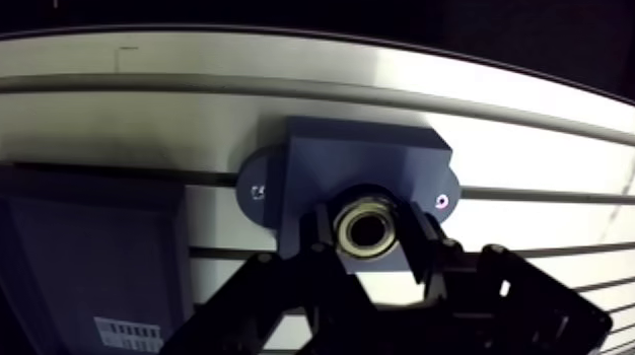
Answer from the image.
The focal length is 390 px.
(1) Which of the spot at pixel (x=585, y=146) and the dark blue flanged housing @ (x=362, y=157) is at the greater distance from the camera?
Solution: The spot at pixel (x=585, y=146).
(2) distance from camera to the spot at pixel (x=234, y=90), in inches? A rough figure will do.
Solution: 7 inches.
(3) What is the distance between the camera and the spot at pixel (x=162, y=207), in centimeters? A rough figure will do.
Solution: 17 centimeters.
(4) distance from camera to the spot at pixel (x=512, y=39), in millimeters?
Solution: 173 millimeters.
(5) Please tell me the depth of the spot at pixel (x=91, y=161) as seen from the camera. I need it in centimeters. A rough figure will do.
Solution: 18 centimeters.
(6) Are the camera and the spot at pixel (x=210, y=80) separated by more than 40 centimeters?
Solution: No.
